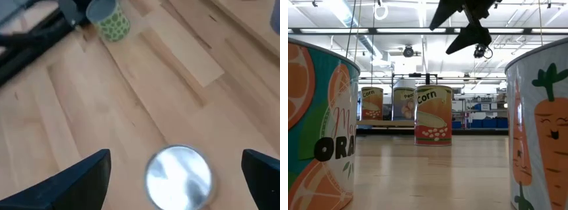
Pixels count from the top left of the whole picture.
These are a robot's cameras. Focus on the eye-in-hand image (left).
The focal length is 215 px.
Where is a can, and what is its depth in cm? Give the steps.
Position in the image: (178, 178)
Opposite edges: (145, 179), (211, 179)
Apparent span = 211 − 145 = 66 px
Physical span ≈ 6.5 cm
Distance from the camera = focal length × physical span / apparent span = 215 × 6.5 / 66 = 21.2 cm
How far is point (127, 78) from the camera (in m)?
0.386
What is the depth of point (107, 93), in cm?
39.0
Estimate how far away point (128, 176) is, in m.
0.325
